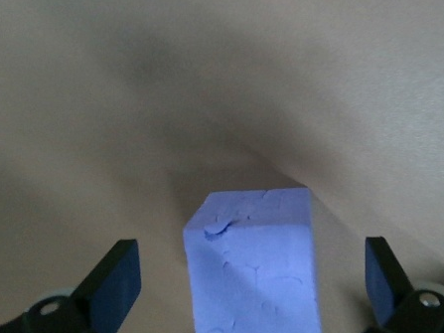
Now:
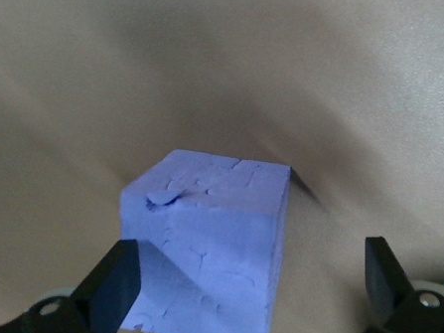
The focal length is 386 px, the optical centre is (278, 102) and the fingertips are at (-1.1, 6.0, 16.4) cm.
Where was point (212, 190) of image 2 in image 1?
[253, 216]
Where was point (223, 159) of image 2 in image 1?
[253, 192]
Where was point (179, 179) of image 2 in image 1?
[223, 213]
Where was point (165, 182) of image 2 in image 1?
[213, 217]
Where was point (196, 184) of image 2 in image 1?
[238, 214]
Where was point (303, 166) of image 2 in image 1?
[317, 187]
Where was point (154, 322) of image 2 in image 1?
out of view
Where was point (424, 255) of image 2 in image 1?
[419, 264]
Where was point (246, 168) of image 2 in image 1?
[273, 195]
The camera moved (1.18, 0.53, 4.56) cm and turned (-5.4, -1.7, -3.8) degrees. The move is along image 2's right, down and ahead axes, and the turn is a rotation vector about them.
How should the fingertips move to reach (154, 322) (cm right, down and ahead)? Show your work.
Match in image 1: out of view, so can't triangulate
Depth by eye ≈ 14.5 cm
Right of the camera = (x − centre x) × depth / focal length = (154 − 278) × 14.5 / 386 = -4.7 cm
Down from the camera = (y − centre y) × depth / focal length = (322 − 102) × 14.5 / 386 = 8.3 cm
Offset = (right, down, depth) − fingertips = (-4.7, 8.3, 14.5) − (-1.1, 6.0, 16.4) = (-3.6, 2.3, -1.9) cm
If I closed now, would that point be between the fingertips? no
